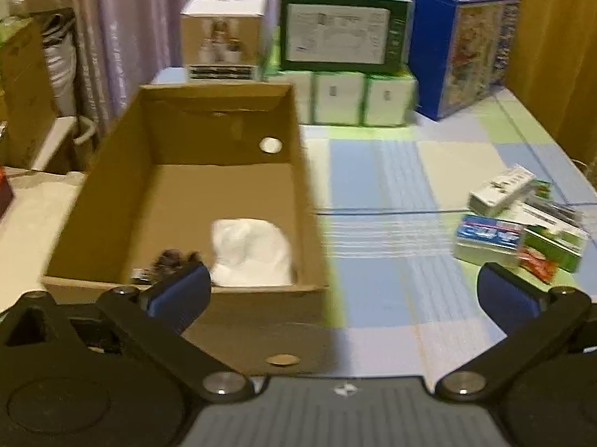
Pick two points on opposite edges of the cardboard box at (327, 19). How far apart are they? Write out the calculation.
Physical size ≈ 19.9 cm
Edge pixels: (279, 18), (407, 22)
Size in pixels = √((407 - 279)² + (22 - 18)²) = 128 px
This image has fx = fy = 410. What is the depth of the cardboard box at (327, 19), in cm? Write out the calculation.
Distance from the camera = focal length × physical size / size in pixels = 410 × 19.9 / 128 = 63.7 cm
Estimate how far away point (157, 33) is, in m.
1.546
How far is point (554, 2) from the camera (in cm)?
84.9
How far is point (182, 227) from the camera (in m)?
0.472
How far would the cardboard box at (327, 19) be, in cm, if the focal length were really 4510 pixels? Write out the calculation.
Distance from the camera = focal length × physical size / size in pixels = 4510 × 19.9 / 128 = 701.2 cm
